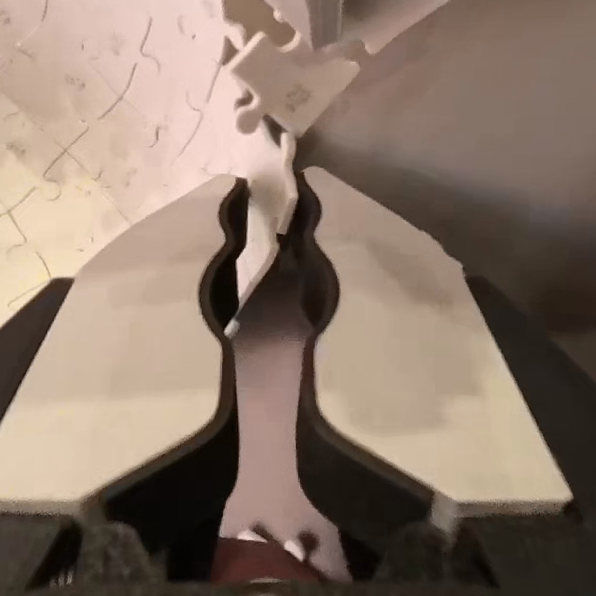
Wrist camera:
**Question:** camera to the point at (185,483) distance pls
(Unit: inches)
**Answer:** 2.8

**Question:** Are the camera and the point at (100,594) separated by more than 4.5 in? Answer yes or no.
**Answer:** No.

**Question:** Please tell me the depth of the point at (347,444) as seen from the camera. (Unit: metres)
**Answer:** 0.071

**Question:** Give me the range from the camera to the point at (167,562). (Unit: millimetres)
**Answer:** 159

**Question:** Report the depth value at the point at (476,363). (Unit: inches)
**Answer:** 3.2

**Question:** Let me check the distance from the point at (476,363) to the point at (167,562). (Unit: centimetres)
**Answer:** 11.2

